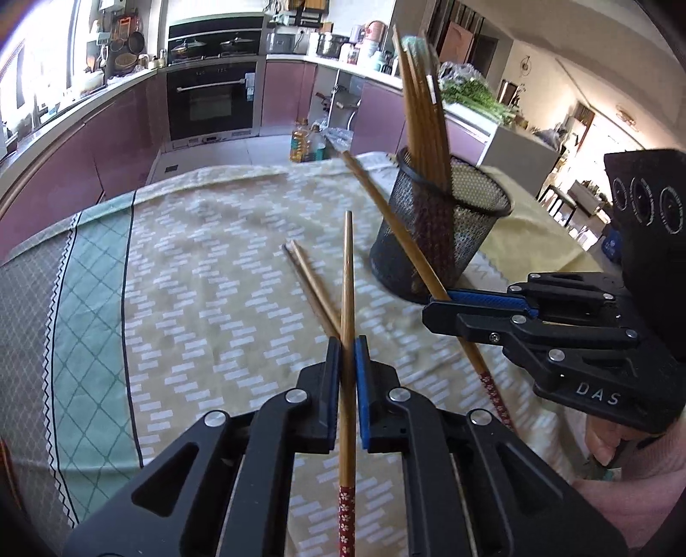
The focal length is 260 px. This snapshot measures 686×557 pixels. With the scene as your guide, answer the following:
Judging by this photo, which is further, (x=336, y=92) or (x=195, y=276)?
(x=336, y=92)

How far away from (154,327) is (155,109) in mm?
2282

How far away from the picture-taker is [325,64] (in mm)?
1396

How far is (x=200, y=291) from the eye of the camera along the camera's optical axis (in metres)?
0.173

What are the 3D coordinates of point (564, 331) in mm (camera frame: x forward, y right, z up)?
(79, 91, -23)

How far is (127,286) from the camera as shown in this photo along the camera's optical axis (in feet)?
0.518

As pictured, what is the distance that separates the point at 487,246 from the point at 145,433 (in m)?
0.361

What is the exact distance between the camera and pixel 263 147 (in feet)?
6.370

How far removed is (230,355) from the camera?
14.9 cm

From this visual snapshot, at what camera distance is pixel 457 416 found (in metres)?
0.073

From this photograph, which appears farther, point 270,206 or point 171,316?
point 270,206

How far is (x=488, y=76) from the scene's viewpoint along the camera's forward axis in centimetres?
277.9

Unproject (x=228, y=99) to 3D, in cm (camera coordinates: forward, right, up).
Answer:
(166.8, -97.5, 148.2)

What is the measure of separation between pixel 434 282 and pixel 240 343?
122 mm

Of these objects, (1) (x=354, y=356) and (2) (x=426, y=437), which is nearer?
(2) (x=426, y=437)

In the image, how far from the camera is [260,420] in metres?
0.066

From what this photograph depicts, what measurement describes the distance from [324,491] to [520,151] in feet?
3.407

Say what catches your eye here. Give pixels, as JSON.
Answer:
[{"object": "mesh holder", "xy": [441, 240]}]
